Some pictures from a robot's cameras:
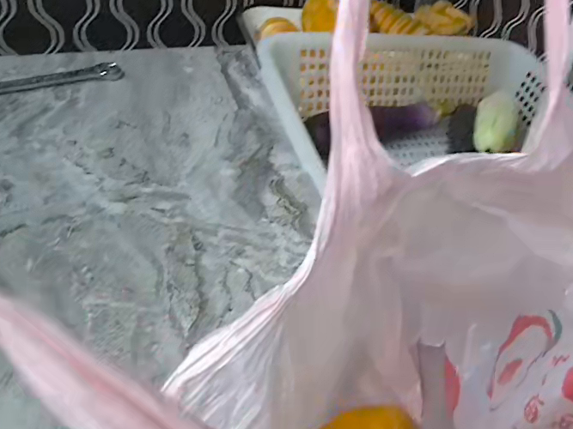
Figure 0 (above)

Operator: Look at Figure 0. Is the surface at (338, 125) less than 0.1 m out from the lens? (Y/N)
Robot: N
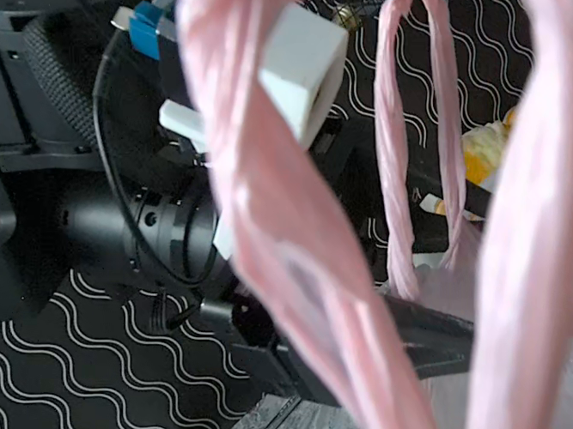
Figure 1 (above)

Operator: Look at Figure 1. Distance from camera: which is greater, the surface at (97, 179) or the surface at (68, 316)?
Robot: the surface at (68, 316)
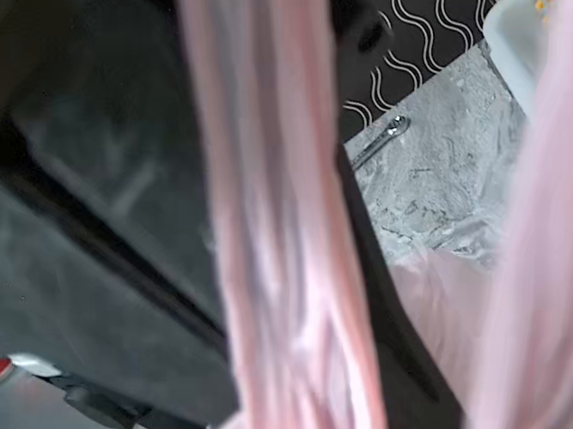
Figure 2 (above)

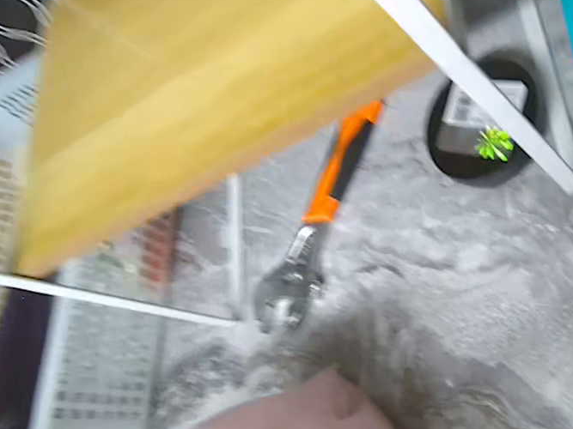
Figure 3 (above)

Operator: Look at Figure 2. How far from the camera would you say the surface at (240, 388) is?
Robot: 0.076 m
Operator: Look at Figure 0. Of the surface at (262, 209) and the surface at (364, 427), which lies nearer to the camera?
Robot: the surface at (364, 427)
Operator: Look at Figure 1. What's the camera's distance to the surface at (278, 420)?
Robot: 0.692 m
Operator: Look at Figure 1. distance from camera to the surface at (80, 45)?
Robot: 0.245 m
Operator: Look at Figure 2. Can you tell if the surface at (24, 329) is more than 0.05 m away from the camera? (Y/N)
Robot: Y
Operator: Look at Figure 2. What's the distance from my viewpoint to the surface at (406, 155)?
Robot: 0.601 m
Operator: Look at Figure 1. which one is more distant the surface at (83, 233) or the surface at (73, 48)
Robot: the surface at (83, 233)
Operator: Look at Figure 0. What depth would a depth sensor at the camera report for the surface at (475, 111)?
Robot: 0.668 m
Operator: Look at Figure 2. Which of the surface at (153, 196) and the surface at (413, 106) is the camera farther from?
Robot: the surface at (413, 106)
